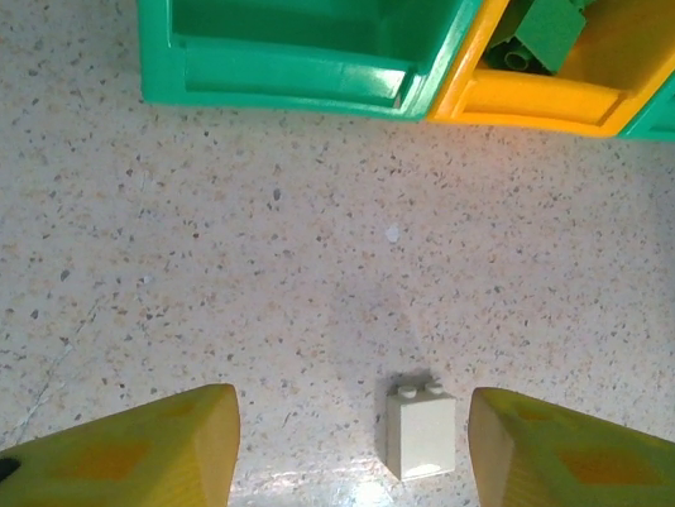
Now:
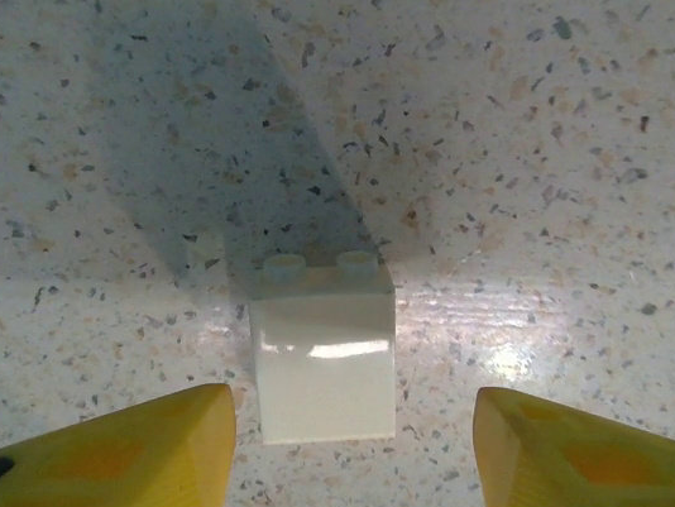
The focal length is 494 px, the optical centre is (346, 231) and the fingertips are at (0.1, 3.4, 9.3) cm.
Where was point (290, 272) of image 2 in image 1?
[410, 392]
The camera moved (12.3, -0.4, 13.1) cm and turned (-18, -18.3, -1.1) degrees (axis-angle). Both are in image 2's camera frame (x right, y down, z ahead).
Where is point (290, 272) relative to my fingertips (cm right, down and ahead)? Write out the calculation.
Same point in image 1: (410, 392)
Lens distortion: small
With the camera's turn undone = (410, 392) rotated by (18, 18.3, 1.1) degrees = (575, 240)
Disparity in x = 575 - 290 = 285 px
Pixels from centre = 575 - 346 = 229 px
Depth = (focal length × move right - pixels from centre × move ahead) / disparity = (494 × 12.3 - 229 × 13.1) / 285 = (6076.2 - 2999.9) / 285 = 3076.3 / 285 = 10.8 cm
Right of the camera = (x - centre x) × depth / focal length = (290 - 346) × 10.8 / 494 = -1.2 cm
Down from the camera = (y - centre y) × depth / focal length = (272 - 231) × 10.8 / 494 = 0.9 cm
Offset = (right, down, depth) - fingertips = (-1.2, 0.9, 10.8) - (0.1, 3.4, 9.3) = (-1.3, -2.5, 1.5) cm
Between the fingers? no
